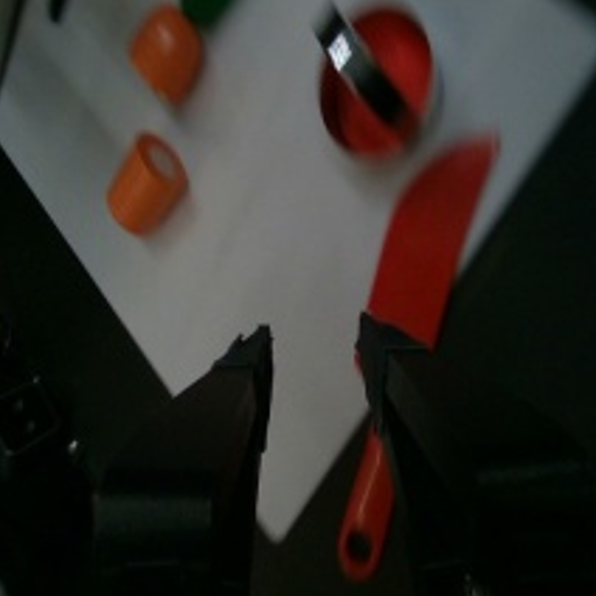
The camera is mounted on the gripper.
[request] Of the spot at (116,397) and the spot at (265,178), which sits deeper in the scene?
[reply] The spot at (116,397)
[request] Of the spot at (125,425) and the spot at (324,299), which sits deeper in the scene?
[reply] The spot at (125,425)
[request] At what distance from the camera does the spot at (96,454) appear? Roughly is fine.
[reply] 0.35 metres
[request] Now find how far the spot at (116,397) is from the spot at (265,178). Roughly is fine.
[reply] 0.18 metres
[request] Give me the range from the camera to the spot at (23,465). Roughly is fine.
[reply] 0.33 metres
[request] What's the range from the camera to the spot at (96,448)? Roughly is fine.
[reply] 0.35 metres
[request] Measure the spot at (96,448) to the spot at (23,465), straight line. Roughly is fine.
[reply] 0.05 metres
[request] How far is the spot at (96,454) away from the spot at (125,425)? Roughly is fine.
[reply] 0.04 metres
